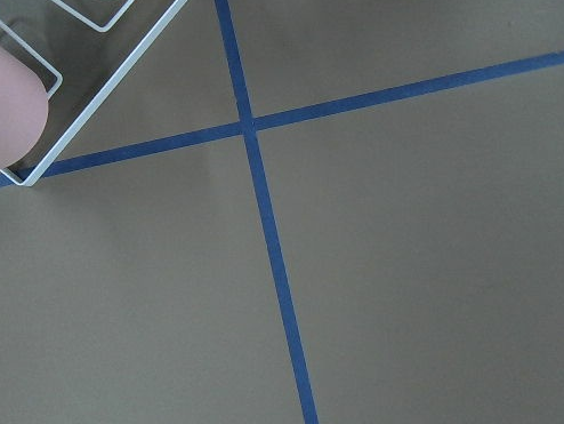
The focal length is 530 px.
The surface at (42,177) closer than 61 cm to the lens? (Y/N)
Y

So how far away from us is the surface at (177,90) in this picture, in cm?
approximately 39.4 cm

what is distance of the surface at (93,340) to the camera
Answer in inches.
approximately 15.5 in

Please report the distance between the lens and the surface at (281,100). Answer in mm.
approximately 393 mm

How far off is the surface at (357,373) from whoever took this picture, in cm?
approximately 39.3 cm

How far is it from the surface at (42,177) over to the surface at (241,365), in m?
approximately 0.204 m

